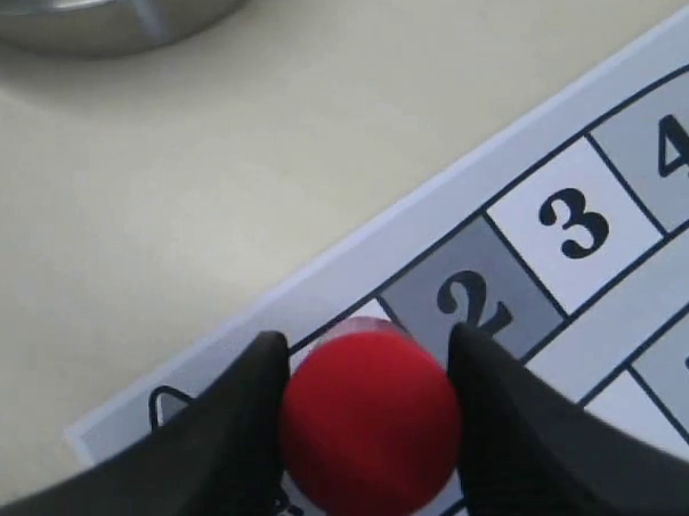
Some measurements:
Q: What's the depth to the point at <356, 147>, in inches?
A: Approximately 7.8 in
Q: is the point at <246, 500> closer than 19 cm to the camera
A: Yep
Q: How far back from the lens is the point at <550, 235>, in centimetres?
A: Approximately 19.1 cm
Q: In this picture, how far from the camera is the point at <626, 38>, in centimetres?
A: Approximately 20.7 cm
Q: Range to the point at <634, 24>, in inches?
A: Approximately 8.2 in
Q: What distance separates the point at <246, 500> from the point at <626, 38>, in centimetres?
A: Approximately 20.8 cm
